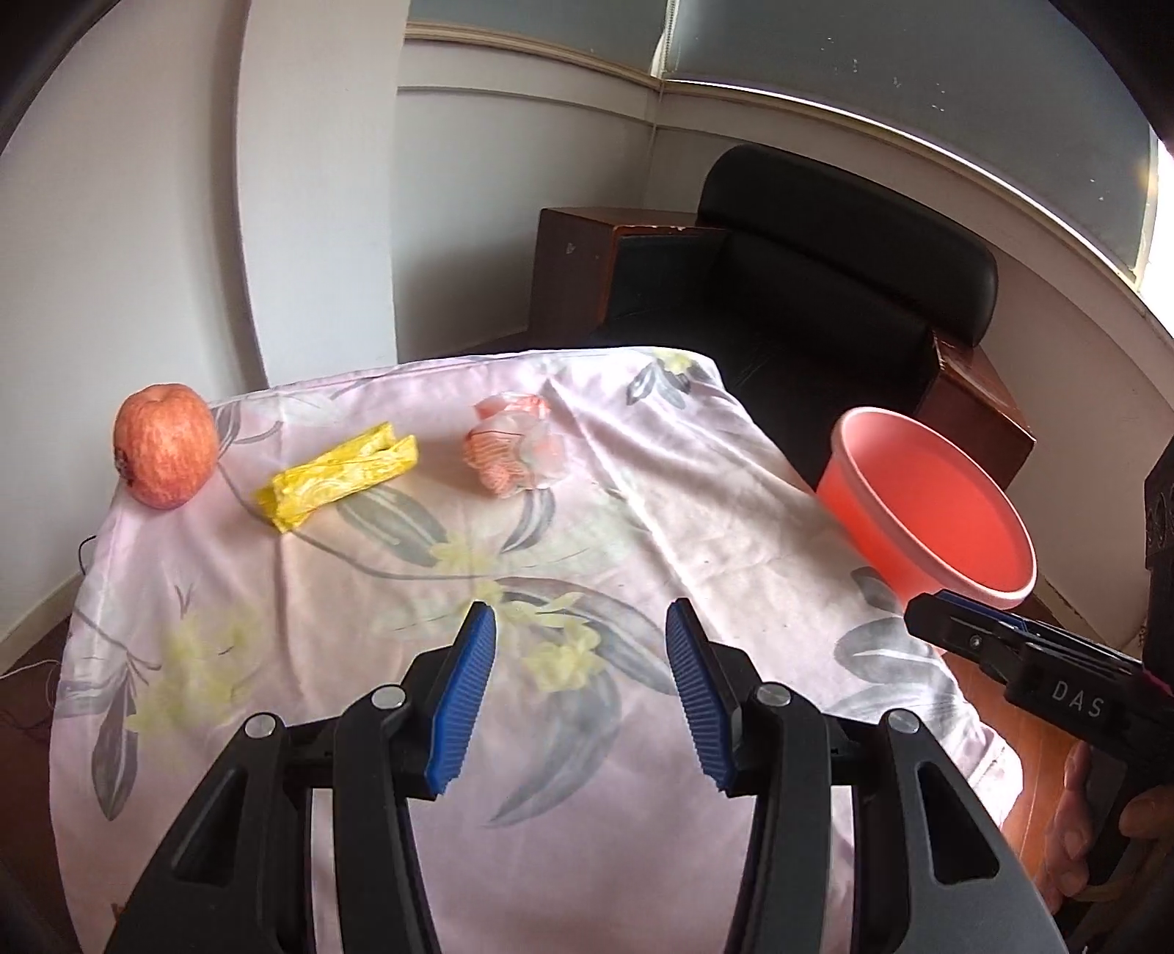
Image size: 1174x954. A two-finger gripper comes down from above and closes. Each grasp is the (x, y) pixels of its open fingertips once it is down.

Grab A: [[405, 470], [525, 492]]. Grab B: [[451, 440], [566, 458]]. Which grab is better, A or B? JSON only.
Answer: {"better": "B", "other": "finger_hits_object"}

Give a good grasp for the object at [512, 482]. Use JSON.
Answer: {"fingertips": [[455, 448], [577, 500]]}

